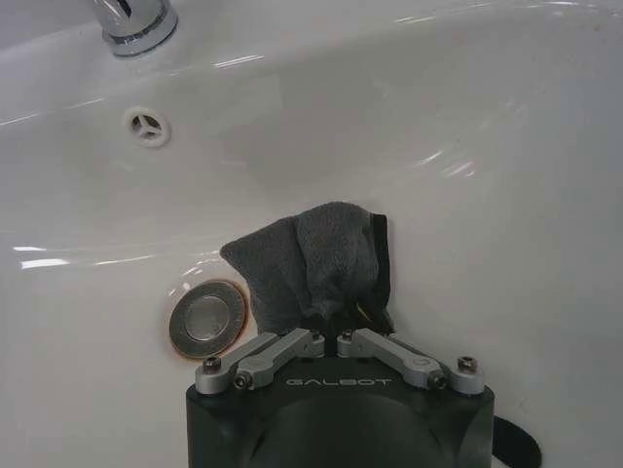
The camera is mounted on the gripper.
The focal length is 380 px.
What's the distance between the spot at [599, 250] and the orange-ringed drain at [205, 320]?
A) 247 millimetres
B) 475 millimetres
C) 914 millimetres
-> A
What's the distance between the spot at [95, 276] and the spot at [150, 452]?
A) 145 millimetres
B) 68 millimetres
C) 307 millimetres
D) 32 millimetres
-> A
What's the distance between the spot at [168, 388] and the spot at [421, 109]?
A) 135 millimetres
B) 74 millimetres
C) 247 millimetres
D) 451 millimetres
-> C
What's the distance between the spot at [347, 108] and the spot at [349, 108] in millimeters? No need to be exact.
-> 2 millimetres.
